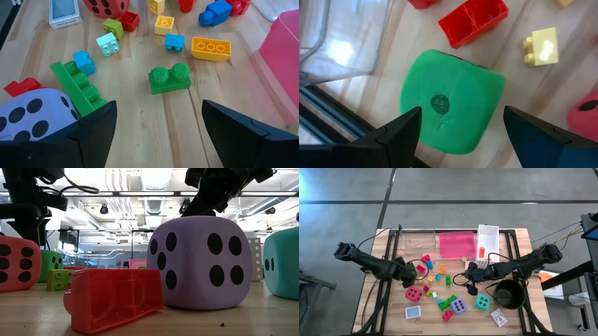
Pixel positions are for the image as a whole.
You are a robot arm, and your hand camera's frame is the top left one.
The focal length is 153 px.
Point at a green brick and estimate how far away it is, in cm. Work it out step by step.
Location: (170, 77)
Edges: (149, 82), (189, 74)
Span in the image = √((189 − 149)² + (82 − 74)²) = 41 px
True span ≈ 6.0 cm
Distance from the camera = focal length × true span ÷ span in the image = 153 × 6.0 ÷ 41 = 22.4 cm
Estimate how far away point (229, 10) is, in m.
0.290
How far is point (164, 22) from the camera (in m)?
0.297
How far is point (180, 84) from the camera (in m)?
0.232
